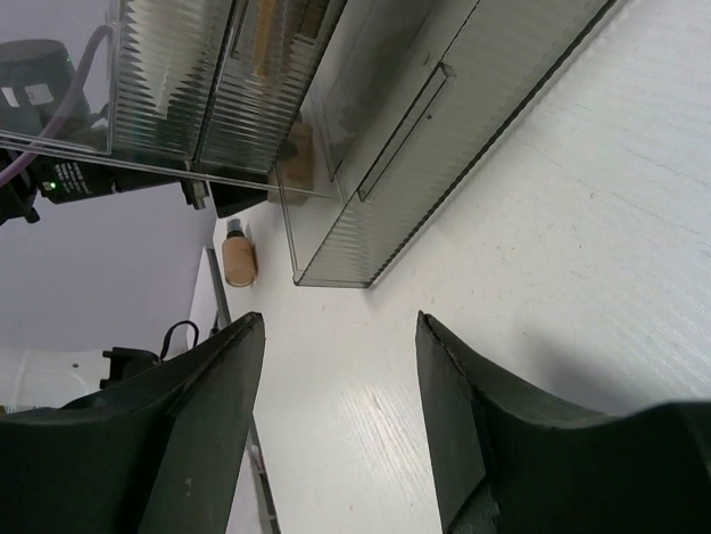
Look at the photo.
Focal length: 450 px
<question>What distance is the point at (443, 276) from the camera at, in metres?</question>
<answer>0.232 m</answer>
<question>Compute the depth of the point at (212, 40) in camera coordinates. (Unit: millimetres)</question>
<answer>232 mm</answer>
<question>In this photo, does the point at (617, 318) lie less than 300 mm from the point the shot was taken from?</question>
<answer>yes</answer>
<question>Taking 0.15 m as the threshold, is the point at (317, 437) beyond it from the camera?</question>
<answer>yes</answer>
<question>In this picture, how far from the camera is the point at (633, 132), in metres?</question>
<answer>0.151 m</answer>
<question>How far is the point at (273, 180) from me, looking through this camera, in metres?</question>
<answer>0.315 m</answer>
